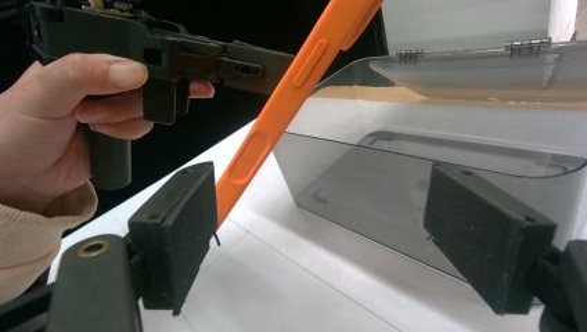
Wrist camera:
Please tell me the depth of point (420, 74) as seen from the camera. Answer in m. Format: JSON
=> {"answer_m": 0.332}
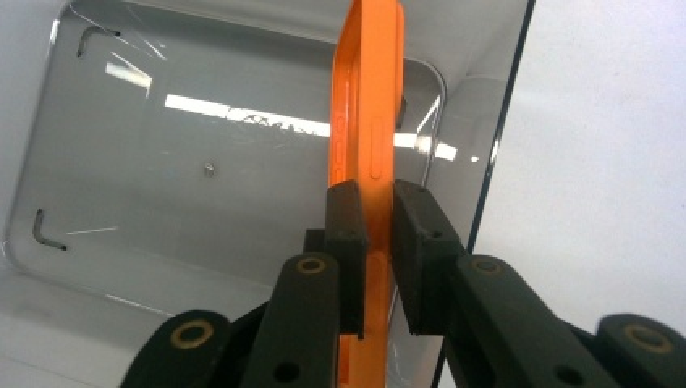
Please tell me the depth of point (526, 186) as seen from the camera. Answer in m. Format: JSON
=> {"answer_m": 0.177}
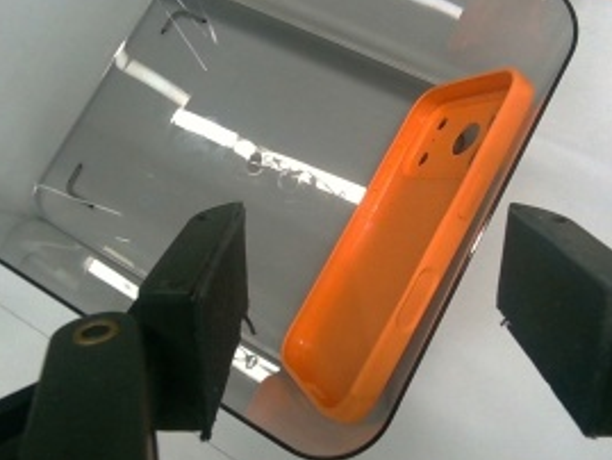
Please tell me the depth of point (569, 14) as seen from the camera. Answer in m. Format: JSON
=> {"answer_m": 0.152}
